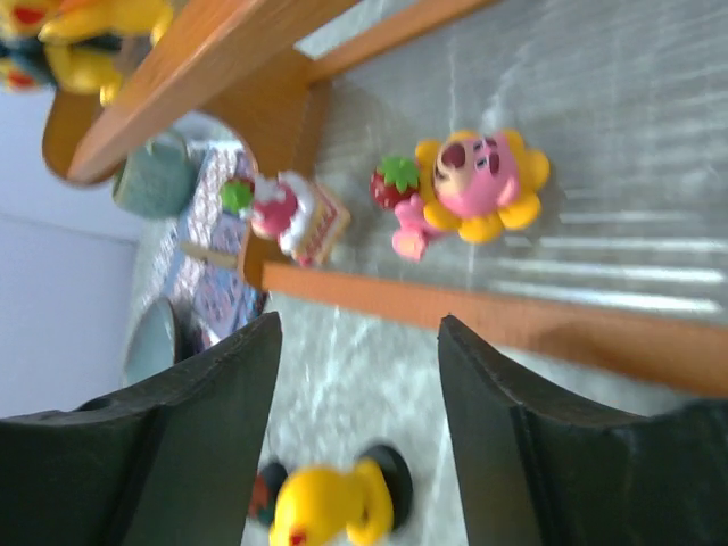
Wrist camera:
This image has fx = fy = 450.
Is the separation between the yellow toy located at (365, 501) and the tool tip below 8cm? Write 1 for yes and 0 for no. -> 0
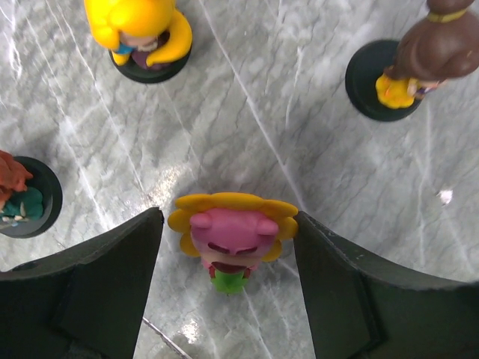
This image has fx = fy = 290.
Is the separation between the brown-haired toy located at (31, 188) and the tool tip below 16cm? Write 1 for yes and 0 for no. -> 1
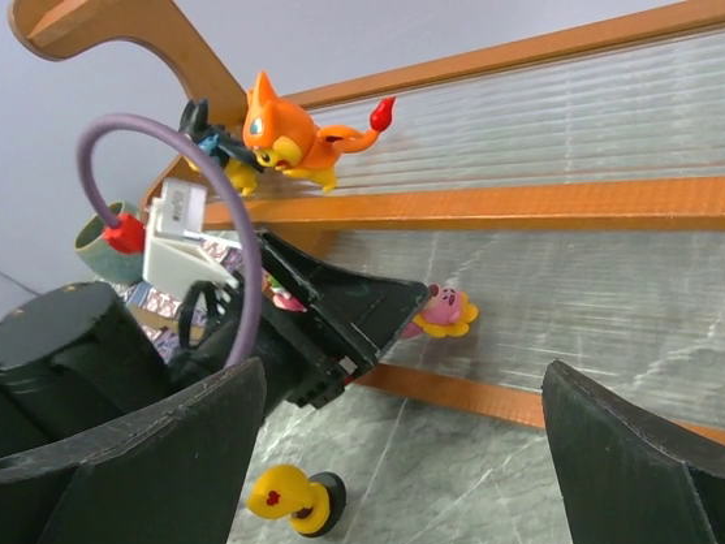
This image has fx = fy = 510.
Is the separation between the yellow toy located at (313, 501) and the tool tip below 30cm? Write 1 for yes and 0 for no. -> 1
